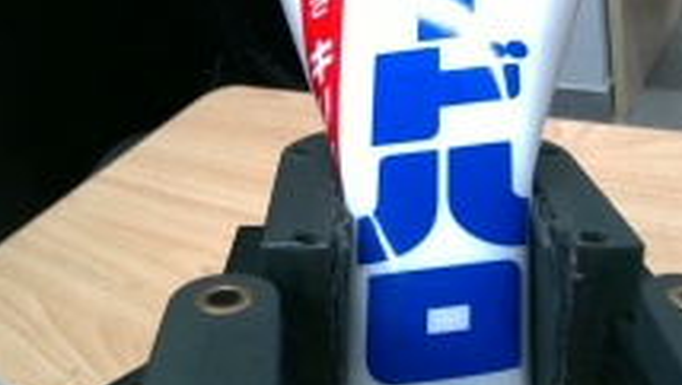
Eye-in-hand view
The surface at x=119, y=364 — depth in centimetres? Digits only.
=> 33.4
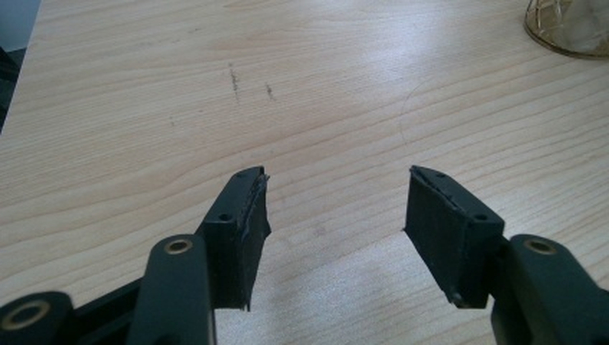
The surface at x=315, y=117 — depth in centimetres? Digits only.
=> 18.7
